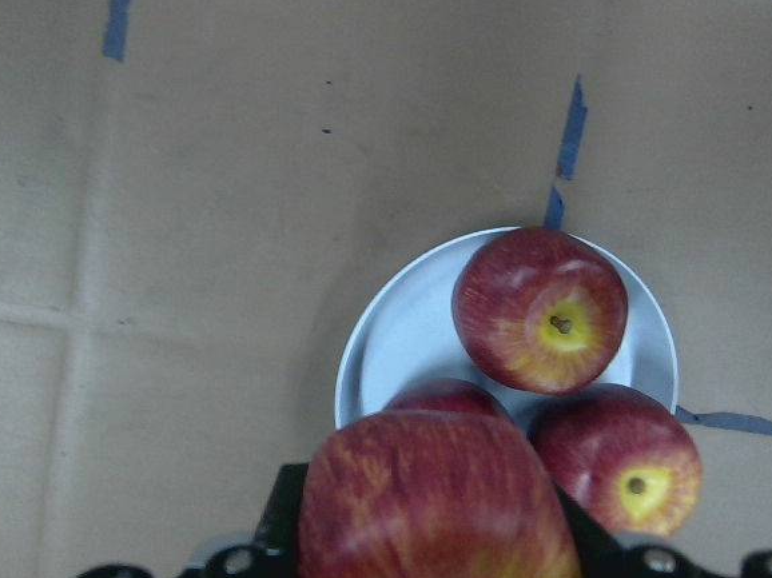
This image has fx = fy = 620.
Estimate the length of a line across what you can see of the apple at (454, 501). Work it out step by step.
Real size: about 5.1 cm
Endpoints: (302, 501), (557, 501)
Size in pixels = 557 - 302 = 255 px
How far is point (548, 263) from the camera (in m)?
0.264
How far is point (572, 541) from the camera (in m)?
0.115
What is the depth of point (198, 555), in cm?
11.0
